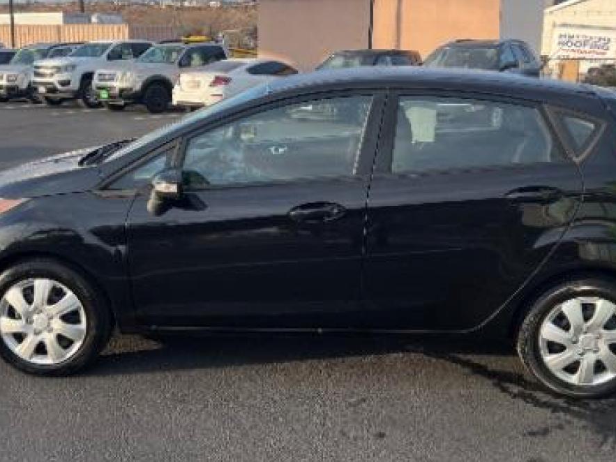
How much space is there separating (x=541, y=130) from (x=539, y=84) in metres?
0.31

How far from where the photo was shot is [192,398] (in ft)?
12.4

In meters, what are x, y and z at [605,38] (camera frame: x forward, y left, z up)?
(25.80, -10.57, 6.83)

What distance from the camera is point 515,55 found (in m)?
14.8

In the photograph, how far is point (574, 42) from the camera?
26.2 metres

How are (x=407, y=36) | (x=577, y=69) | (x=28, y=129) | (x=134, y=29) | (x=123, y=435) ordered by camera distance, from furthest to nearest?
(x=134, y=29) > (x=407, y=36) > (x=577, y=69) > (x=28, y=129) > (x=123, y=435)

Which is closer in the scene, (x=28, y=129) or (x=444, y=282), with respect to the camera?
(x=444, y=282)

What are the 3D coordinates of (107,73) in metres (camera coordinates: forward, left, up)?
(18.45, 5.01, 3.93)

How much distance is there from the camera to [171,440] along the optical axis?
3.42 metres

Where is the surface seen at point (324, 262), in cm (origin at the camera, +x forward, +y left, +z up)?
(368, -8, -15)

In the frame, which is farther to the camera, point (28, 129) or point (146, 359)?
point (28, 129)

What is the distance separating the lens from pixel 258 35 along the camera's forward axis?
30179 millimetres

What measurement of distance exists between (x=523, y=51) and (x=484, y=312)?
13175 millimetres

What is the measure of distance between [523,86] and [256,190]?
4.83ft

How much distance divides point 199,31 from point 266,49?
96.2 ft

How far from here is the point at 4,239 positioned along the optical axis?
3.80 metres

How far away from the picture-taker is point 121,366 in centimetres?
412

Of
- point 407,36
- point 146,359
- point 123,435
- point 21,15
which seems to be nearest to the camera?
point 123,435

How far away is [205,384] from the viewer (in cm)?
393

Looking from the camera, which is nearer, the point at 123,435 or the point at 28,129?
the point at 123,435

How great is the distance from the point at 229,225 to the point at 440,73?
1.40 m

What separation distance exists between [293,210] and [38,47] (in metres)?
23.3

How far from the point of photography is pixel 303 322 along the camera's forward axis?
3.82 m
